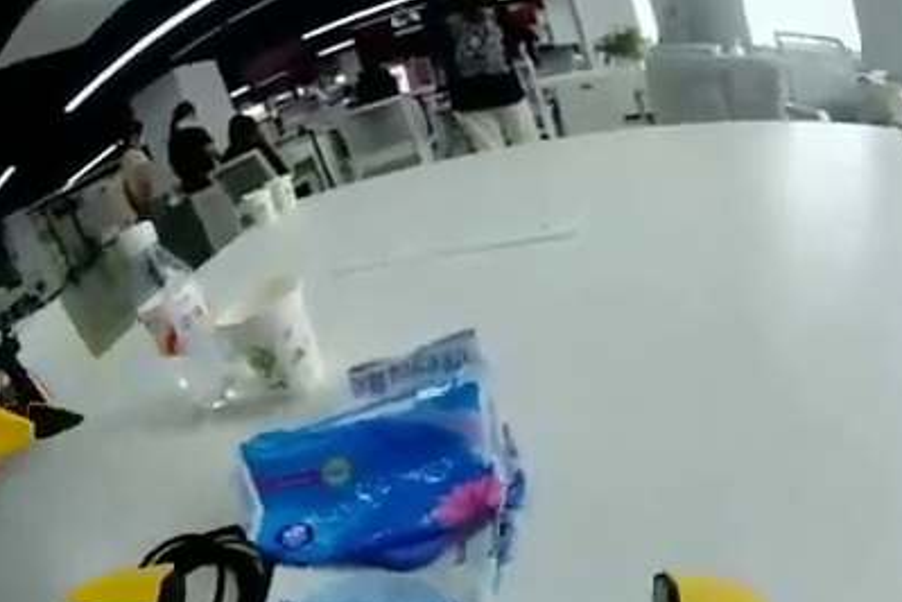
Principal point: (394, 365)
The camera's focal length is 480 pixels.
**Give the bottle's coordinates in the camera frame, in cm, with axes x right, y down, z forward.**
-19.8, -4.9, 35.5

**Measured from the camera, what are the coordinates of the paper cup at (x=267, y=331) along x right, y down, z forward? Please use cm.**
-10.8, -2.8, 34.1

